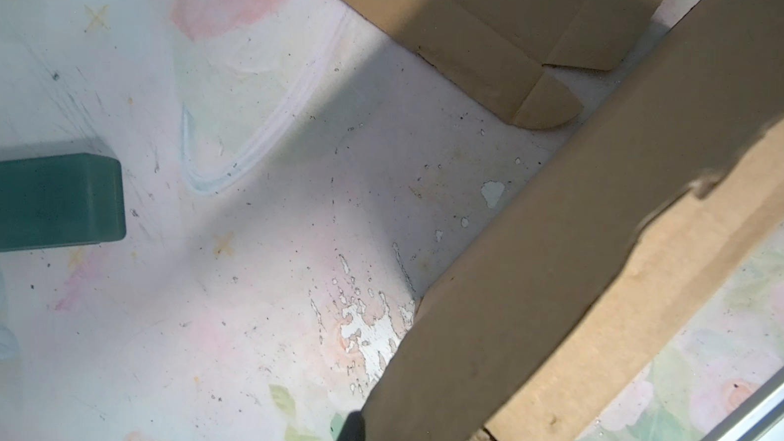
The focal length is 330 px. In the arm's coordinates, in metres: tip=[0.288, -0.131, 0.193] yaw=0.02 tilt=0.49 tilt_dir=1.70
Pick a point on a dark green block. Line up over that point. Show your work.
Dark green block: pixel (26, 206)
Going straight down, the gripper lands at: (388, 426)
Error right in the image ≈ -0.304 m
Error up in the image ≈ 0.077 m
Image right, in the arm's axes = (cos(yaw), sin(yaw)) = (cos(0.02), sin(0.02)) = (1.000, 0.020)
Image up, in the arm's axes = (-sin(yaw), cos(yaw)) = (-0.020, 1.000)
Move = error right × image right + error up × image up = -0.304 × (1.000, 0.020) + 0.077 × (-0.020, 1.000) = (-0.306, 0.071) m
New position = tip + move = (0.288, -0.131) + (-0.306, 0.071) = (-0.018, -0.060) m
Length of the move = √((-0.306)² + 0.071²) = 0.314 m
Lined up to begin with (within 0.02 m)? 0.314 ≥ 0.02, so no
